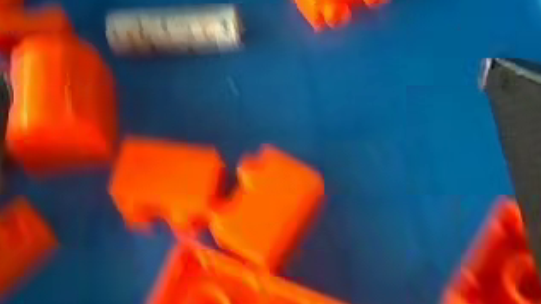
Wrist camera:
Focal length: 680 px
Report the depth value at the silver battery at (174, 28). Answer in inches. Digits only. 9.1
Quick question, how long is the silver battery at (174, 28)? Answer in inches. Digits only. 1.9
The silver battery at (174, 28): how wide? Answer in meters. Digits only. 0.015
